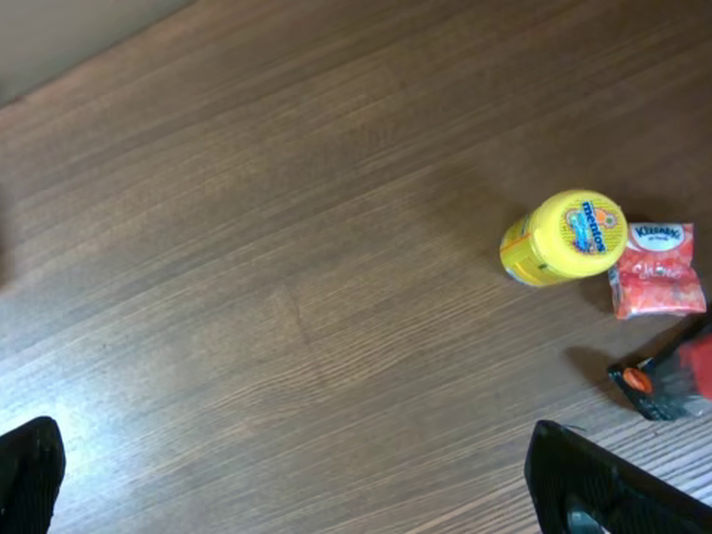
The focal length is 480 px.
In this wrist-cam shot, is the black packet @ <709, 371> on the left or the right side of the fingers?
Right, judging by the image.
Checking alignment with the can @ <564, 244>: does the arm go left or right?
Right, judging by the image.
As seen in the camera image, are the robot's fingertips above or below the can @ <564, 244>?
In the camera image, the robot's fingertips are below the can @ <564, 244>.
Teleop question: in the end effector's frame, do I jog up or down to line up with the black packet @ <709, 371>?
Move the gripper down.
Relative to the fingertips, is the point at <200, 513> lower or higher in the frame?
In the frame, the point at <200, 513> appears lower than the fingertips.
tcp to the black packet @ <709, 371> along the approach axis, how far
Around 212 mm forward.
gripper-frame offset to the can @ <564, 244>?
Go 172 mm right, 44 mm down and 215 mm forward.
